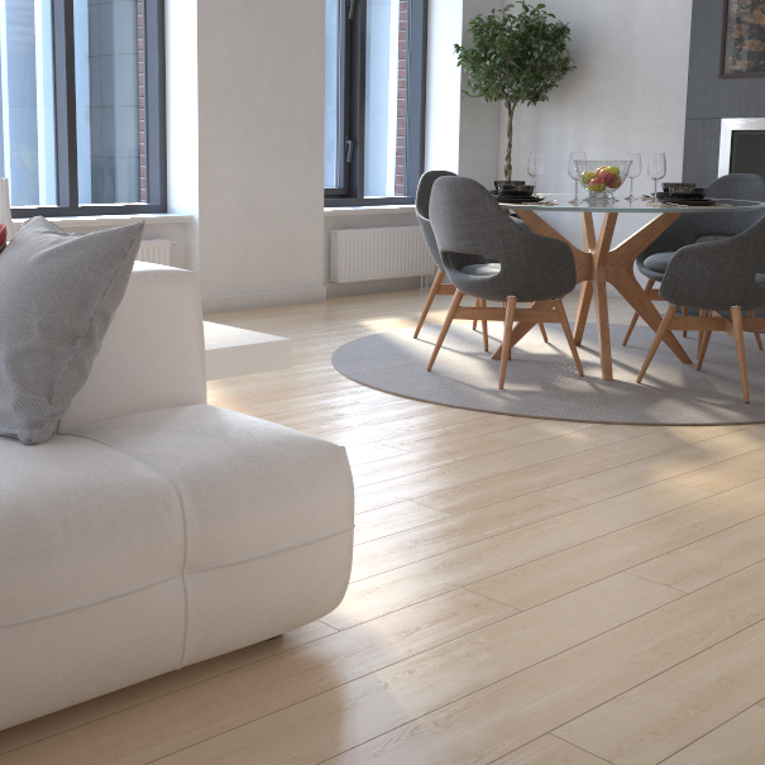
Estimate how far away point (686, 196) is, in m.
4.786
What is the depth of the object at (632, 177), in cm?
542.6
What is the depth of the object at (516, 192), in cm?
493.5
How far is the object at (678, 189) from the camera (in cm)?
551.0
